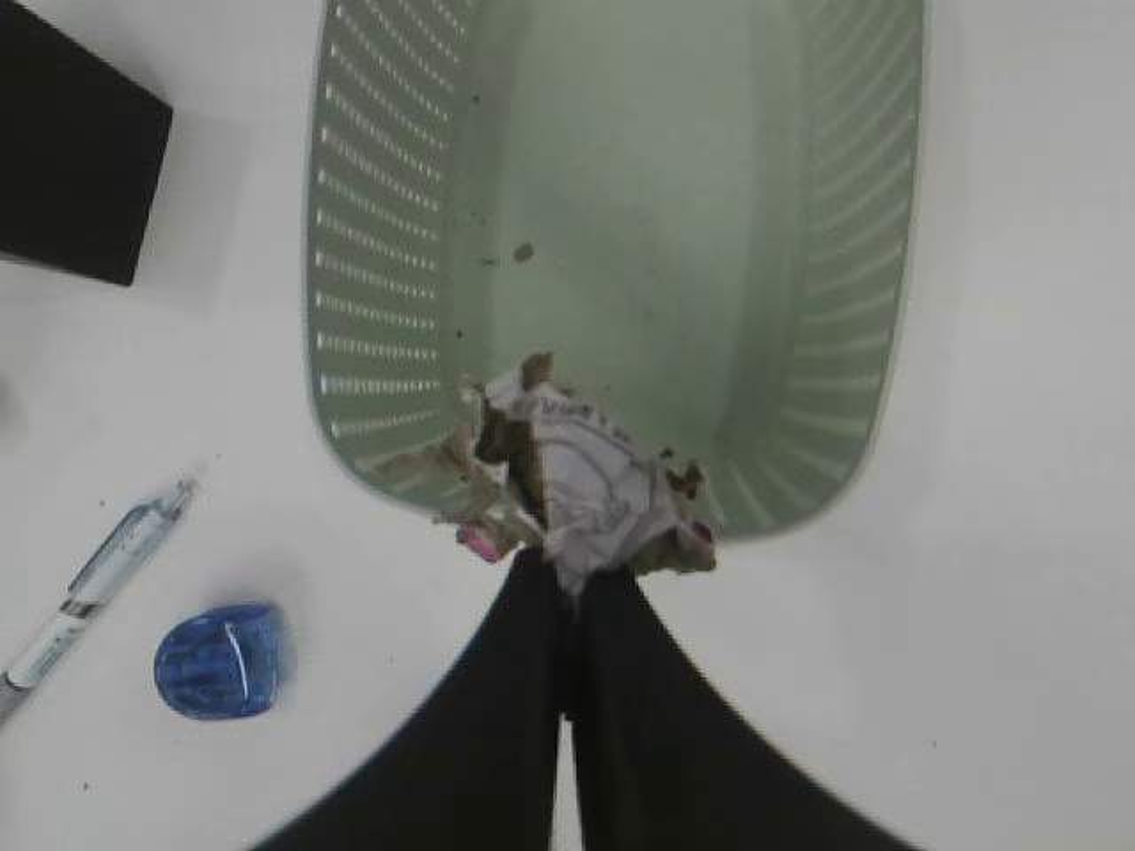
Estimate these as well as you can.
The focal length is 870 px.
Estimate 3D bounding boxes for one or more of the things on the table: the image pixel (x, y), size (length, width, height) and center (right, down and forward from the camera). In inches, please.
1. blue plastic object: [224, 662], [1.6, 1.5, 0.8], [-4.8, 3.3, 12.5] in

